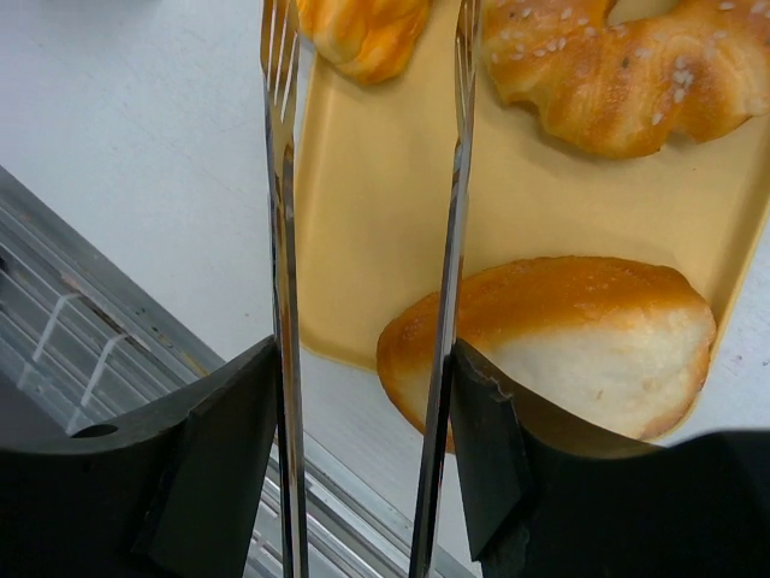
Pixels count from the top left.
Q: My fingers vs the seeded twist at column 614, row 74: how far apart, left to right? (in cm) Round it.
A: Right by 9 cm.
Q: How far is the small roll at column 362, row 30 from the end of the gripper fingers? (in cm) Round it.
A: 16 cm.
Q: Within 4 cm, is the end effector aimed at the big oval roll at column 566, row 336?
A: No.
Q: What's the distance from my viewpoint to the seeded twist at column 614, row 74? (in cm) Round it.
A: 18 cm.
